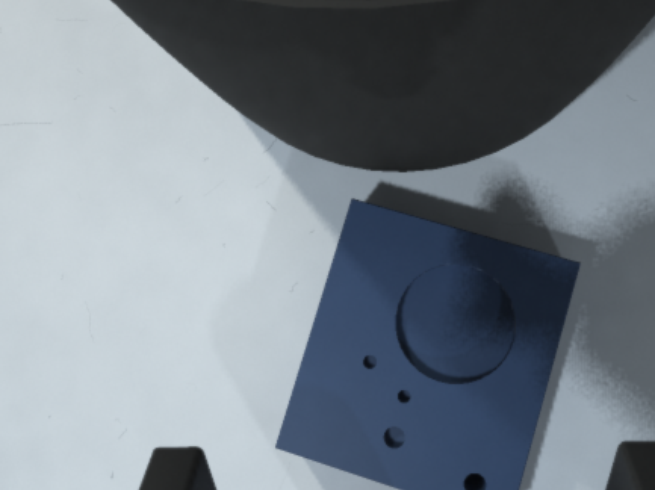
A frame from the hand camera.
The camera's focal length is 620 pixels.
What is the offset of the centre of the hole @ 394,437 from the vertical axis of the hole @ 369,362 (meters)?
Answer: 0.029 m.
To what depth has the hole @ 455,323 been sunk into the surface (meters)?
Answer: 0.005 m.
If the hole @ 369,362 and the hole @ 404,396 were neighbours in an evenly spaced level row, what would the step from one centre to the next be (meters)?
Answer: 0.018 m.
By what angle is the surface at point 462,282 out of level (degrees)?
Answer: 0°.
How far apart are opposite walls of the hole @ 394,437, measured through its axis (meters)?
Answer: 0.008 m.
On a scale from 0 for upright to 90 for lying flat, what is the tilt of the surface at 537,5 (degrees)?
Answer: 0°.
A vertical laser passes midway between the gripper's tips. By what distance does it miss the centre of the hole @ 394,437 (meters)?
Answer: 0.019 m.
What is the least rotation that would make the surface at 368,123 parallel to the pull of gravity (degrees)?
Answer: 2°.
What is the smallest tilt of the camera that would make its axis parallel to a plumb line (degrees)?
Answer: 12°.
